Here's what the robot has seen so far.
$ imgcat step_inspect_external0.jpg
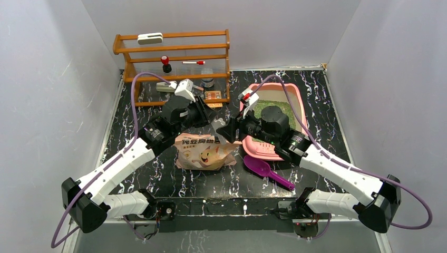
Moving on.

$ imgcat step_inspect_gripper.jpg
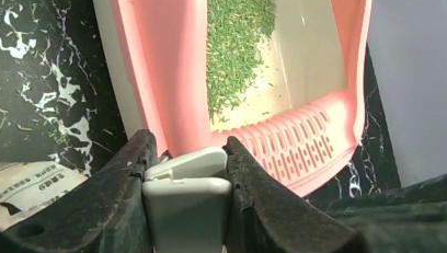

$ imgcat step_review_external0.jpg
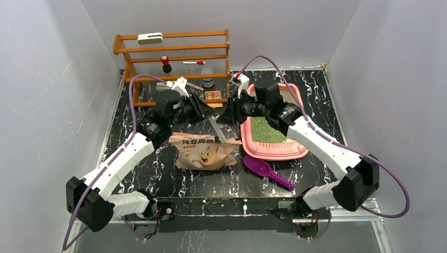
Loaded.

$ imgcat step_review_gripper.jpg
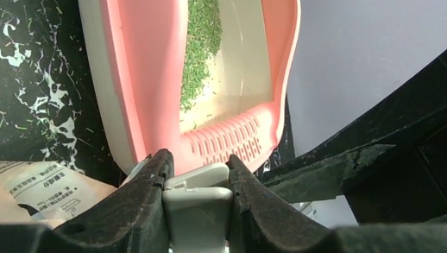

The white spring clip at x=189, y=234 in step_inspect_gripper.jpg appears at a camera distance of 10 centimeters.
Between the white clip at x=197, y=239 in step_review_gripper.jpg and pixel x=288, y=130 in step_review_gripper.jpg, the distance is 69 centimeters.
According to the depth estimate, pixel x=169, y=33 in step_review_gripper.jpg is 31 centimeters from the camera.
